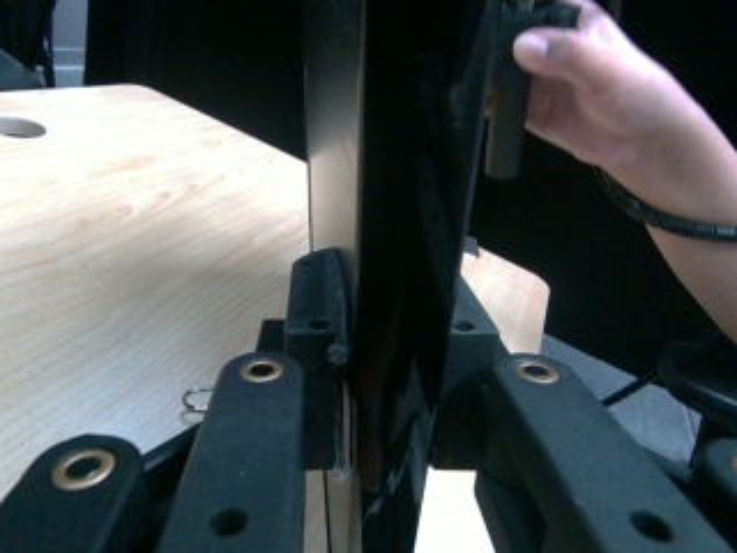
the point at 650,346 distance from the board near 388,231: 1432 mm
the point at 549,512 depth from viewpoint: 57 mm
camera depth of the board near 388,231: 62 mm
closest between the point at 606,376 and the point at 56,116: The point at 56,116
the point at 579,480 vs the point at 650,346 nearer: The point at 579,480
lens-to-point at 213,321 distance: 320 mm
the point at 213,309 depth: 330 mm
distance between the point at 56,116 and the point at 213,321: 347 mm
